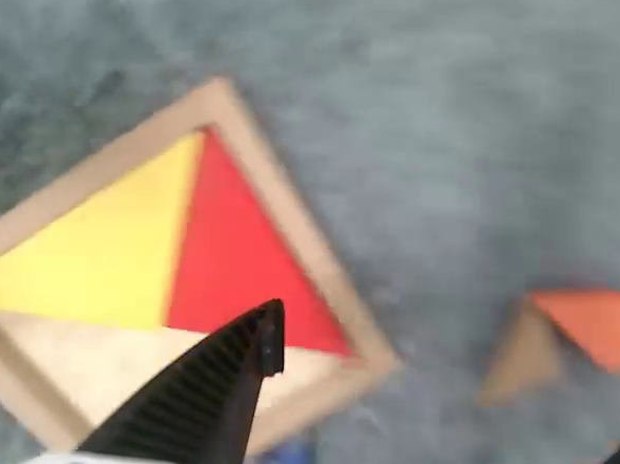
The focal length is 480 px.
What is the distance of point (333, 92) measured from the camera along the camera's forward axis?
155mm

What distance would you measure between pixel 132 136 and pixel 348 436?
0.142 metres

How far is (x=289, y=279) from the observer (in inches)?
6.43

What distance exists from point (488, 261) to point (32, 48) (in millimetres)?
168

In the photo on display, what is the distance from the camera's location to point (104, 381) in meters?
0.170

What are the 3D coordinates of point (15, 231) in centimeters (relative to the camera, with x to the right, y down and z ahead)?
(-9.0, 0.0, 14.4)

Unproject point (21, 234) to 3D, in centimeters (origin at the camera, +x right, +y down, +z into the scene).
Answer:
(-8.8, 0.1, 14.4)

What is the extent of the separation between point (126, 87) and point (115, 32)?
0.053 feet

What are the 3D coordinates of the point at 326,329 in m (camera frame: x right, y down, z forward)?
(0.006, 0.035, 0.171)

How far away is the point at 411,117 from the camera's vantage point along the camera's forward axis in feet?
0.526

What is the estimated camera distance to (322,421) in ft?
0.630

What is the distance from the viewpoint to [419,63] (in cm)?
15.6

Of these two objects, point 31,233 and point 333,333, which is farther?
point 333,333

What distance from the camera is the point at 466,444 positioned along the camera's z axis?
8.08 inches

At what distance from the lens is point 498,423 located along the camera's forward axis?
20.5 cm

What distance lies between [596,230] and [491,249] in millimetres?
42

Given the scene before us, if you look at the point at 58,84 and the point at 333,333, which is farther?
the point at 333,333

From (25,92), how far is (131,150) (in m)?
0.038

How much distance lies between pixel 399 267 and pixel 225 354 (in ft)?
0.299

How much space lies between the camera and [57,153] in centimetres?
14.9

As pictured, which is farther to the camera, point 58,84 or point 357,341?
point 357,341
